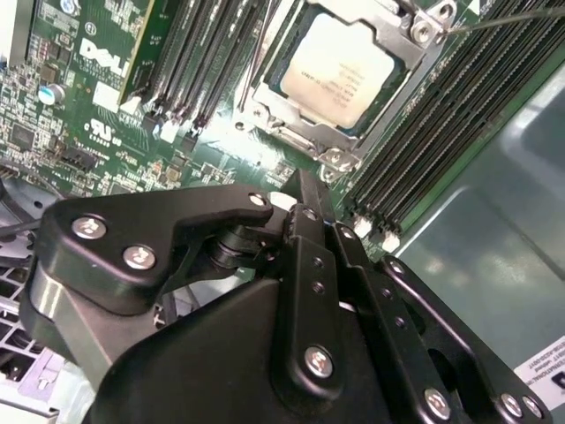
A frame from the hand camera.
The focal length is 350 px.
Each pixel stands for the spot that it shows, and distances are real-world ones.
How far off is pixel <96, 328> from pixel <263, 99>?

About 13.6 centimeters.

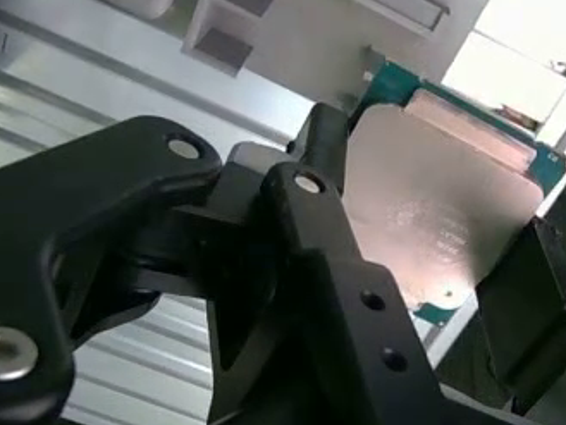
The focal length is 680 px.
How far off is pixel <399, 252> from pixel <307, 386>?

About 7.2 centimeters.

